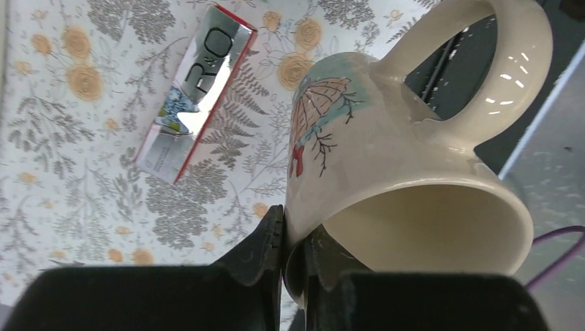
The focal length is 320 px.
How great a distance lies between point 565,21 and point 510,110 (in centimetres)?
33.1

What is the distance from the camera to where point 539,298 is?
43.3 cm

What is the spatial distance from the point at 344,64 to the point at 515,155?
11.90 inches

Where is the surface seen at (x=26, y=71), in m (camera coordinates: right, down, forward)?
(-0.297, -0.105, 0.355)

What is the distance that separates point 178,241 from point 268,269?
1.277 ft

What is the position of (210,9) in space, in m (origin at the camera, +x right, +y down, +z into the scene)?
(-0.075, -0.143, 0.290)

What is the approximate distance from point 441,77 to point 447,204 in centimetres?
24.1

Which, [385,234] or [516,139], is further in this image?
[516,139]

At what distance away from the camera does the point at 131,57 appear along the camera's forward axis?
13.58 inches

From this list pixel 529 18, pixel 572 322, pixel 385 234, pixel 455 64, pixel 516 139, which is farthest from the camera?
pixel 572 322

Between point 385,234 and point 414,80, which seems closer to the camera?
point 385,234

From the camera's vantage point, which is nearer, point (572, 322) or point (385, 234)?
point (385, 234)

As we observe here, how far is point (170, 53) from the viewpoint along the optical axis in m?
0.342

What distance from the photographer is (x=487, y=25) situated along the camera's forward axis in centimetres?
31.9

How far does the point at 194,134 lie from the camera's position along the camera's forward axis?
329 mm

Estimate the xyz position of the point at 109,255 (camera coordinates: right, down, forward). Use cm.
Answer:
(-25.7, 12.6, 43.8)

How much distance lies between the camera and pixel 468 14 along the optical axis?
0.360 feet

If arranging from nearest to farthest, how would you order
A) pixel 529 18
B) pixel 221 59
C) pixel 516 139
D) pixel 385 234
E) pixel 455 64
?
pixel 529 18, pixel 385 234, pixel 221 59, pixel 455 64, pixel 516 139

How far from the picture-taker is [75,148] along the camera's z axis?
0.384m

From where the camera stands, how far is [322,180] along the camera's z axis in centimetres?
10.9

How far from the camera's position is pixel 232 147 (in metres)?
0.376

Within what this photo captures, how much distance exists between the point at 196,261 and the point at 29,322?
43.6 cm

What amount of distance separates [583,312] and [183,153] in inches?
23.16
